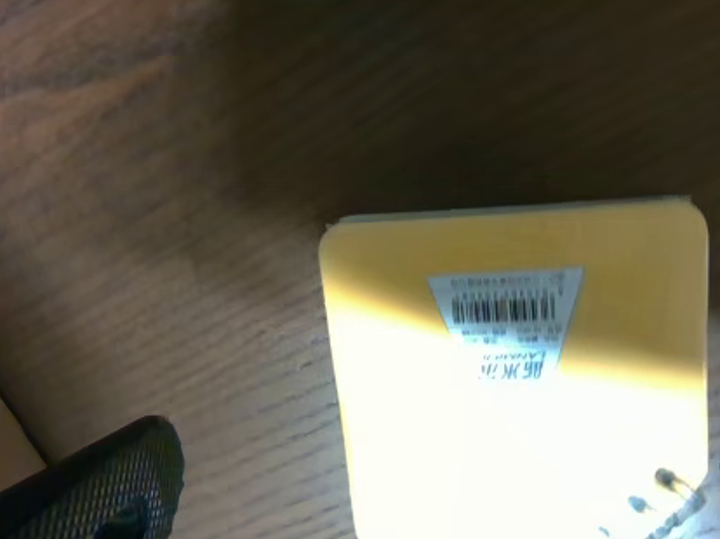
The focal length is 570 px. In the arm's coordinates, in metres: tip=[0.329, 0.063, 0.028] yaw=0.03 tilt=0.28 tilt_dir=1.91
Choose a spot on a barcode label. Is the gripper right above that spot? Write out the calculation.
Barcode label: at (506, 310)
Spot straight below the gripper: (456, 395)
Offset right in the image ≈ 0.011 m
Offset up in the image ≈ 0.020 m
Image right, in the arm's axes = (cos(yaw), sin(yaw)) = (cos(0.03), sin(0.03)) = (1.000, 0.030)
Image up, in the arm's axes = (-sin(yaw), cos(yaw)) = (-0.030, 1.000)
Move = offset right × image right + offset up × image up = 0.011 × (1.000, 0.030) + 0.020 × (-0.030, 1.000) = (0.010, 0.020) m
New position = tip + move = (0.329, 0.063) + (0.010, 0.020) = (0.339, 0.083) m
Length of the move = √(0.010² + 0.020²) = 0.022 m
Lined up (within 0.02 m)? 0.022 ≥ 0.02, so no
